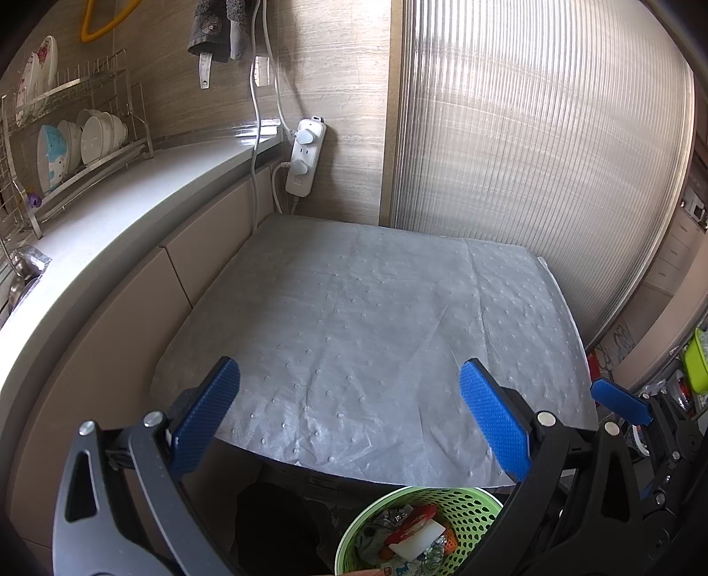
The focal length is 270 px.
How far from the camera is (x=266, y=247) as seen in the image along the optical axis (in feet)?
1.446

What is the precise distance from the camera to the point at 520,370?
0.271 m

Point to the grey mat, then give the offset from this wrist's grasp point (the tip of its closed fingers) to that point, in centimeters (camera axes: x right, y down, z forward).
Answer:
(376, 319), offset (3.4, 0.2, 19.9)

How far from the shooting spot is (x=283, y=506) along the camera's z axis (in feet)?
1.221

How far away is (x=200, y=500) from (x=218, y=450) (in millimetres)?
120

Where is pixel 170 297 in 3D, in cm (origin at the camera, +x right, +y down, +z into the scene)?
(-23.1, 1.1, 29.9)

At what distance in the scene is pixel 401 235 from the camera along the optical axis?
47.4cm

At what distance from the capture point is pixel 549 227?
18.22 inches

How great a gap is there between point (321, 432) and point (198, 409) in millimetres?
188

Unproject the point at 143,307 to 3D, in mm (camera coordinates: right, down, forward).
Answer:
(-241, 22, 253)

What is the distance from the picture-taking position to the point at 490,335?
1.022ft

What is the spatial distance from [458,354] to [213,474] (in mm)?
489

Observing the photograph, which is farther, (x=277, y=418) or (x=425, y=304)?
(x=425, y=304)

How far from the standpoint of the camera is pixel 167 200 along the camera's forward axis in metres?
0.260

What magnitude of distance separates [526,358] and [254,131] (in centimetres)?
61.6

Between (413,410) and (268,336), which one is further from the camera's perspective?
(268,336)

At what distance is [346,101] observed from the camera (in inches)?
16.55

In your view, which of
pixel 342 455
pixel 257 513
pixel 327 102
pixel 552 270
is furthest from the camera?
pixel 552 270
